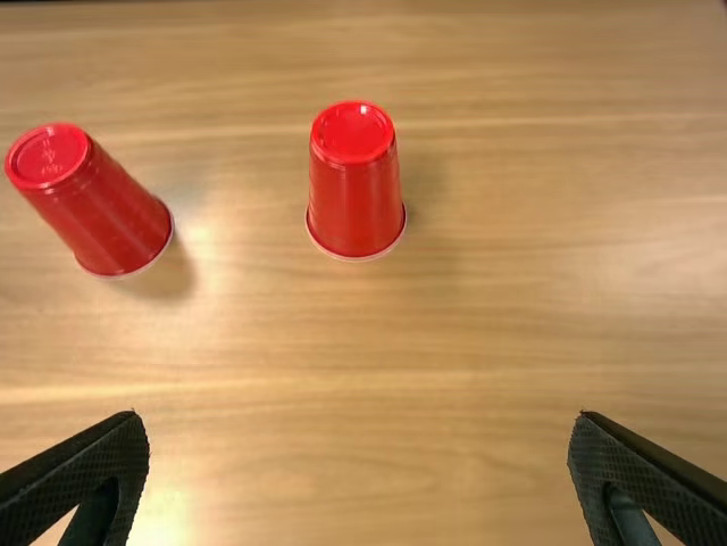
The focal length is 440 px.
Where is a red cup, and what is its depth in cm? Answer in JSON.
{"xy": [117, 228], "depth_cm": 36.5}
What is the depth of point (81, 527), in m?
0.08
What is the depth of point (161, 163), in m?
0.46
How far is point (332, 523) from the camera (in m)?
0.31
